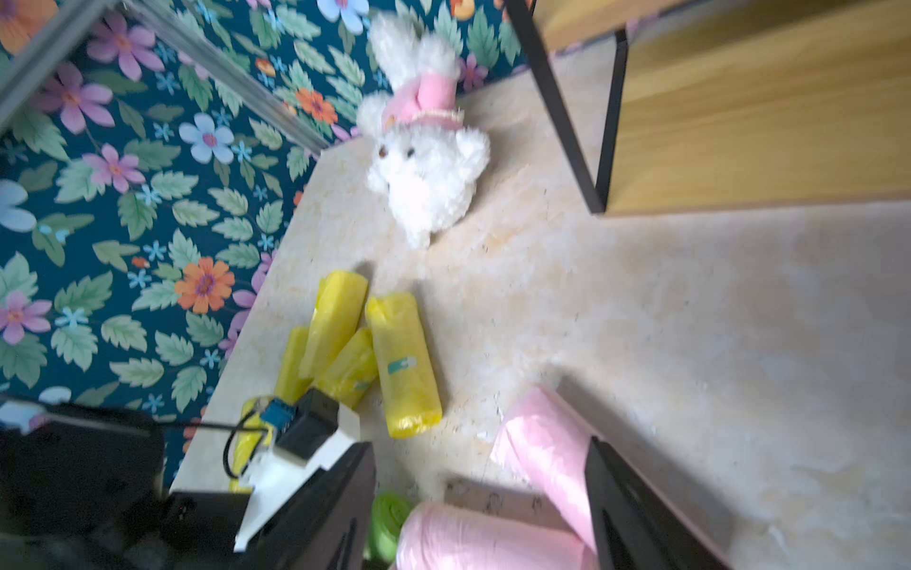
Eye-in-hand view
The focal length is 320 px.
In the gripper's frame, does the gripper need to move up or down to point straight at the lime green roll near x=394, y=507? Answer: down
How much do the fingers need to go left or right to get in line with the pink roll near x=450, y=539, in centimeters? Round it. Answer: 2 centimeters to the left
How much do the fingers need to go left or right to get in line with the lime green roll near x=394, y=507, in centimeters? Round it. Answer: 7 centimeters to the left
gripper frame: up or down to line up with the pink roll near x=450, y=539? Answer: down
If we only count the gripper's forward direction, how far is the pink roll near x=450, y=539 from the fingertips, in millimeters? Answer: 59 millimeters
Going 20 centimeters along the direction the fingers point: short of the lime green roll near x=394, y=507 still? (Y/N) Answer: N
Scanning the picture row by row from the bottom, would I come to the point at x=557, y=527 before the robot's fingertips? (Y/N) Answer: Y
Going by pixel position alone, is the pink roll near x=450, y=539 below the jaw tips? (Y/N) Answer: Y
